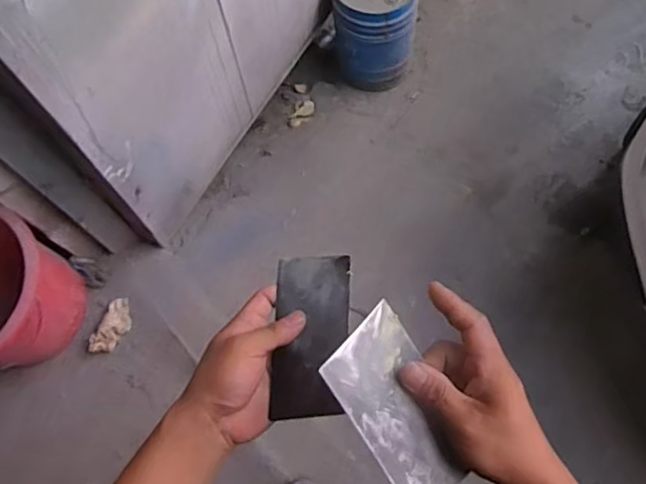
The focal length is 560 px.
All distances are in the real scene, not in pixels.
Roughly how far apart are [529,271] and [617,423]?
462 mm

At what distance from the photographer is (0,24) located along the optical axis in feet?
2.70

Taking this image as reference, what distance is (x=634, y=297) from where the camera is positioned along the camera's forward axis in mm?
1409

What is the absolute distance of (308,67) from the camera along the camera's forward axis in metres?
2.04

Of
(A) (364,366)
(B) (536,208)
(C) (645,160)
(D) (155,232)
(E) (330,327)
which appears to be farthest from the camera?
(B) (536,208)

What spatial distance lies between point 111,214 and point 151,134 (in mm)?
288

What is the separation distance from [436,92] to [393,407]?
5.611 ft

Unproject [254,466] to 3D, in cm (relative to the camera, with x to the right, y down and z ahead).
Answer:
(-15.6, 53.6, 139.5)

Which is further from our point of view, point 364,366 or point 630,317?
point 630,317

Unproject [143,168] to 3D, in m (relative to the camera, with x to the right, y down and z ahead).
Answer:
(-0.396, -0.168, 1.305)

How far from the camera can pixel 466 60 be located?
6.571 feet

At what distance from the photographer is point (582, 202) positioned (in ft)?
5.97

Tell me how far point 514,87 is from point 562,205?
46.1 cm

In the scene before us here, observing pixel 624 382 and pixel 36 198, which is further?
pixel 624 382

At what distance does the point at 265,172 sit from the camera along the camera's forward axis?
1.83 metres

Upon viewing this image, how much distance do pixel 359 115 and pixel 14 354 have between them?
124.6 centimetres

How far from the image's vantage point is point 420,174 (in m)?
1.81

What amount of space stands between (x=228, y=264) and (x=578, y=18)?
1597mm

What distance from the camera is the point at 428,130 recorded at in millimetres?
1887

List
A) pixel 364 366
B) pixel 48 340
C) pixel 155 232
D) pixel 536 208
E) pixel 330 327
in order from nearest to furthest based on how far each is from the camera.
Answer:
pixel 364 366 → pixel 330 327 → pixel 48 340 → pixel 155 232 → pixel 536 208

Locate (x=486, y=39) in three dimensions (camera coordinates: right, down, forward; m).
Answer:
(0.617, -0.760, 2.043)

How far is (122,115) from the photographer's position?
1.16 meters

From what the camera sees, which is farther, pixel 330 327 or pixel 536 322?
pixel 536 322
